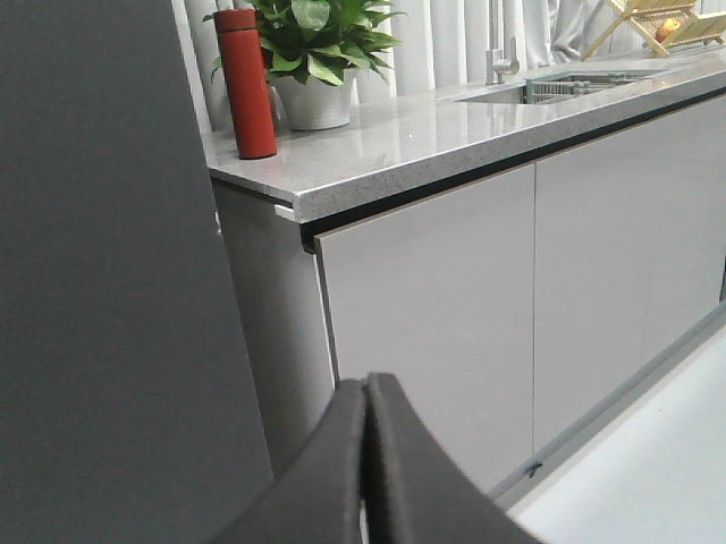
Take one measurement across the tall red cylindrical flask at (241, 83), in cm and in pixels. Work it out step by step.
True size ≈ 6.0 cm
Endpoints: (227, 86), (265, 80)
Apparent size = sqrt((265 - 227)^2 + (86 - 80)^2) = 38 px
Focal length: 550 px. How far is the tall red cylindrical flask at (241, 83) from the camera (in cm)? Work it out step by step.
Distance = focal length * true size / apparent size = 550 * 6.0 / 38 = 86.8 cm
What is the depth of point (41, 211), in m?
0.466
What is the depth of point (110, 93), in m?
0.478
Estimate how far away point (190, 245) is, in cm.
55.6
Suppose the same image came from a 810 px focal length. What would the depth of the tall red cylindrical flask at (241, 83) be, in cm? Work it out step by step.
Distance = focal length * true size / apparent size = 810 * 6.0 / 38 = 127.9 cm
